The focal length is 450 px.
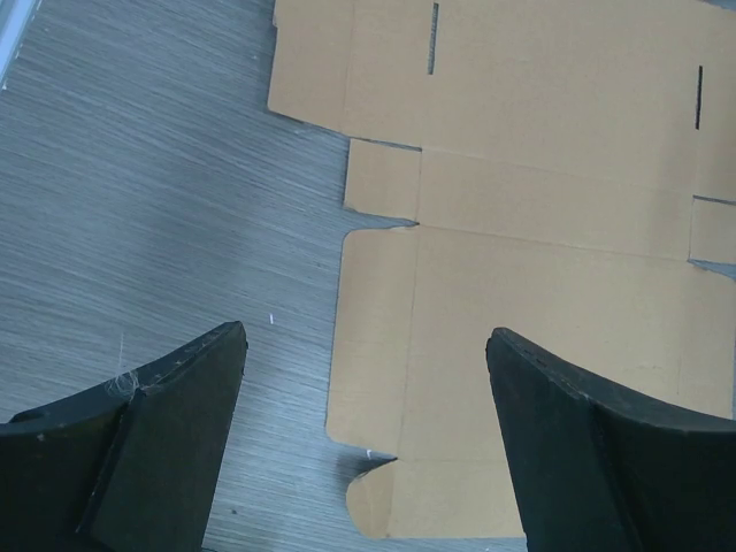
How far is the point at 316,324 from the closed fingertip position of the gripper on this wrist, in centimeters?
18.9

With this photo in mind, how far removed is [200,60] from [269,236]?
0.14 meters

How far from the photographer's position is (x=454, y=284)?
35.6 centimetres

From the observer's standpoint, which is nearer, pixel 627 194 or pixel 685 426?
pixel 685 426

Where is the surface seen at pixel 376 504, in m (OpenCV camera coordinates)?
(0.006, 0.171, 0.338)

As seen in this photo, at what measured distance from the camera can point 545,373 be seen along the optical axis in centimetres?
10.0

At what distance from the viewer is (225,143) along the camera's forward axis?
32.5 cm

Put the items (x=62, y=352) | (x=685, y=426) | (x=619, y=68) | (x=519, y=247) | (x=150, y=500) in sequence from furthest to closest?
(x=619, y=68), (x=519, y=247), (x=62, y=352), (x=150, y=500), (x=685, y=426)

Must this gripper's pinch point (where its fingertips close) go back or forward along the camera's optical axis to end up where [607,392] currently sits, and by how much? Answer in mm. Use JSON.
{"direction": "back", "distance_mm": 61}

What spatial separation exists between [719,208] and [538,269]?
193 millimetres

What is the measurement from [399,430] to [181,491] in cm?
26.2

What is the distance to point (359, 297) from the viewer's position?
341mm

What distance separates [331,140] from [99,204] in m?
0.17

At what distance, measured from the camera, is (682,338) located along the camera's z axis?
1.297 feet

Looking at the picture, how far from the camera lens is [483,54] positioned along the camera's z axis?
36.7cm

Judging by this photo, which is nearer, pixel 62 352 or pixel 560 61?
pixel 62 352

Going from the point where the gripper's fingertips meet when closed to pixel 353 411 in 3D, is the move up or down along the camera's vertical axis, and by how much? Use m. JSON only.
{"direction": "down", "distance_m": 0.083}

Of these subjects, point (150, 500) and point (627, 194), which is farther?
point (627, 194)

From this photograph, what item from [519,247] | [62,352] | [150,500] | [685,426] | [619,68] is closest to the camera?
[685,426]

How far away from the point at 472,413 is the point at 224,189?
254mm

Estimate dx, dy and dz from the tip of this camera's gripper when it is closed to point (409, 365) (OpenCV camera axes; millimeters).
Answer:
(34, 50, 198)

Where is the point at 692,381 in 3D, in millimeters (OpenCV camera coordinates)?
(289, 92, 396)

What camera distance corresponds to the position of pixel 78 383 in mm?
303

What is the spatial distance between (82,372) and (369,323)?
0.20 meters

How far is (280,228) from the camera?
1.086ft

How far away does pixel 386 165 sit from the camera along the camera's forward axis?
348 mm

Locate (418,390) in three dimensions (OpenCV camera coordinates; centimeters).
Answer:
(3.8, 8.7, 34.8)
